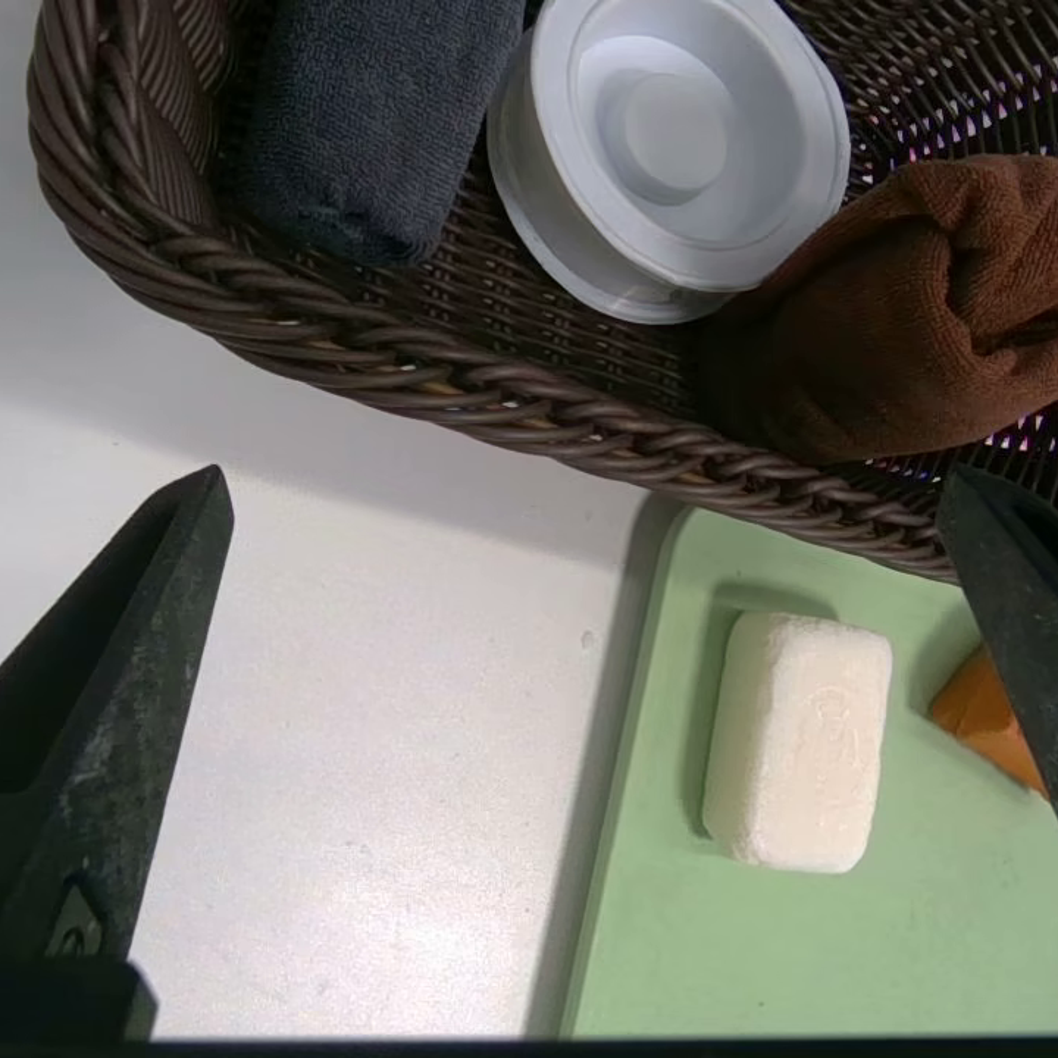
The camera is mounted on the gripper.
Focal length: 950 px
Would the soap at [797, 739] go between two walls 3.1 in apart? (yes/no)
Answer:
yes
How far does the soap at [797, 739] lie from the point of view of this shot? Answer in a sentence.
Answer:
It's about 12.4 in away.
